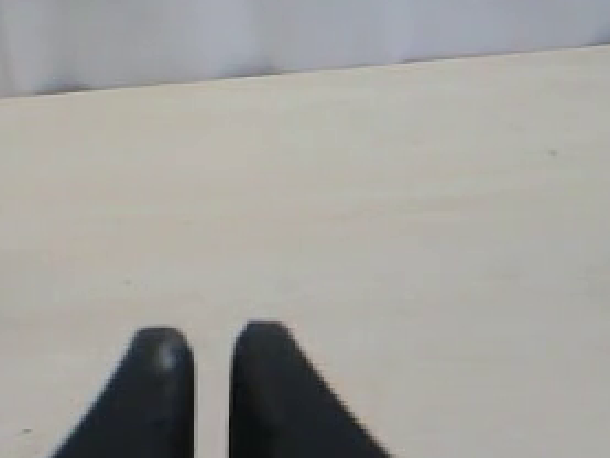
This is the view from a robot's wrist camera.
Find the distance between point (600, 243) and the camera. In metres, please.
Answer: 0.527 metres
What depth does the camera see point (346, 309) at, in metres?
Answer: 0.487 metres
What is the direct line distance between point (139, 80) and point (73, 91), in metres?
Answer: 0.045 metres
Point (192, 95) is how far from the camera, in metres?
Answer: 0.686 metres
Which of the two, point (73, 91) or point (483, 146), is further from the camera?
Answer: point (73, 91)
